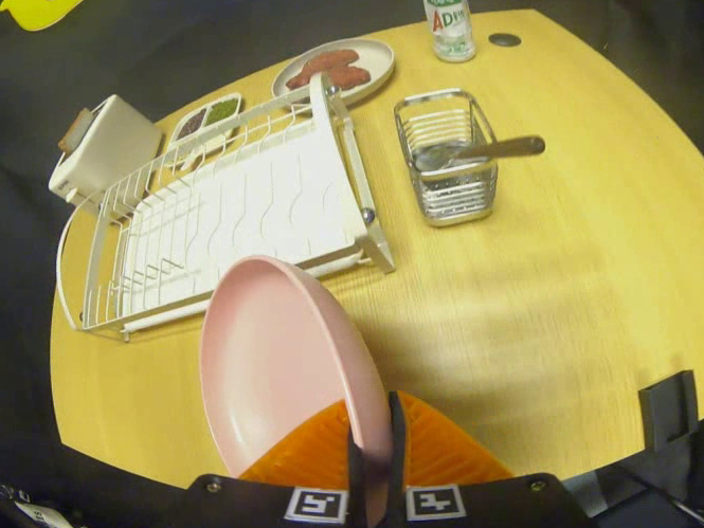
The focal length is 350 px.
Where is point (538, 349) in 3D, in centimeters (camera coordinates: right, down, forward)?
(14.7, 8.0, 24.1)

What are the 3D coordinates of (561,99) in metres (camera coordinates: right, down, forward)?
(0.263, -0.243, 0.337)

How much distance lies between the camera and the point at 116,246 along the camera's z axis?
51.2 centimetres

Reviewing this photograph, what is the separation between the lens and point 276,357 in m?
0.217

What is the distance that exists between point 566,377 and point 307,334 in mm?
203

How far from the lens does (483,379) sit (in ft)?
0.811

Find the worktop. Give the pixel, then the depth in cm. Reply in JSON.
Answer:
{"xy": [593, 290], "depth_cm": 24.2}

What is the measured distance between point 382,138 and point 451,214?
16.8 centimetres

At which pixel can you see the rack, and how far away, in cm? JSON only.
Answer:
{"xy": [244, 203], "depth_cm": 42.6}

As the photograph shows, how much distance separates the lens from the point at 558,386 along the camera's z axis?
222 mm

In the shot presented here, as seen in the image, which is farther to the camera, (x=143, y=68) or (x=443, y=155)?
(x=143, y=68)

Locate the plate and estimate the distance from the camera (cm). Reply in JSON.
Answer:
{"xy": [269, 364], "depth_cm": 22.2}

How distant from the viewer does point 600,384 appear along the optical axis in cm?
20.8

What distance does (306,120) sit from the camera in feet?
1.505

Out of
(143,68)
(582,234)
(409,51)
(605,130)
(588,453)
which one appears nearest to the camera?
(588,453)

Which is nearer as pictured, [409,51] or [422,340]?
[422,340]

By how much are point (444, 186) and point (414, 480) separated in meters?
0.254

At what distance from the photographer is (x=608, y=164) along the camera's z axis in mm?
281

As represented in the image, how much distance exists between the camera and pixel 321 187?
0.393m

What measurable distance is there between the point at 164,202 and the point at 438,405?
505mm
